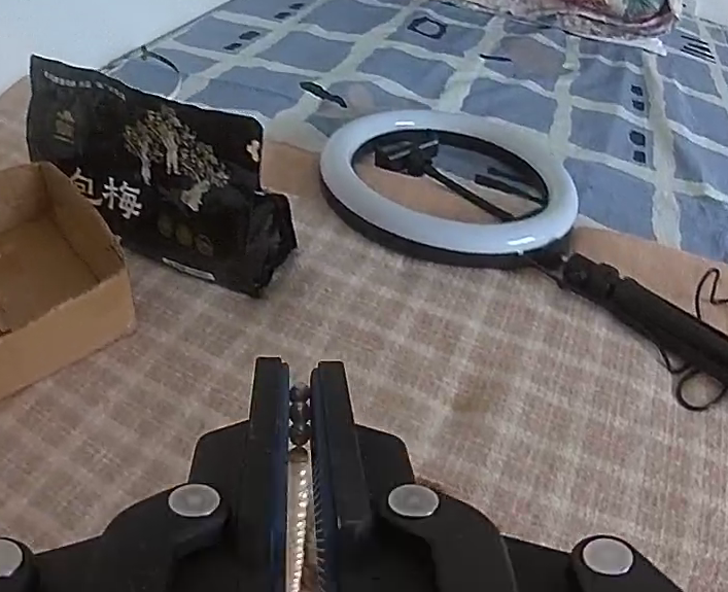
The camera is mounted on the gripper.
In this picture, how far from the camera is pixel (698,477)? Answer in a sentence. Its depth is about 39.1 cm.
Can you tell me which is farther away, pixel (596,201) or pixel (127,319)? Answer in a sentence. That would be pixel (596,201).
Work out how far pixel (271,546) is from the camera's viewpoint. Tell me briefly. About 7.4 cm from the camera.
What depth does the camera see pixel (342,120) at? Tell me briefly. 69.3 cm from the camera.
